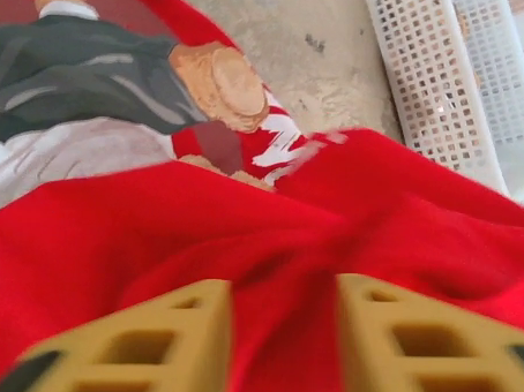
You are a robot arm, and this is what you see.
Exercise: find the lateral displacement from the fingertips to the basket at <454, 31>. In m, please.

right by 0.171

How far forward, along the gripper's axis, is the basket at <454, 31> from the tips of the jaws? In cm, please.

36.8

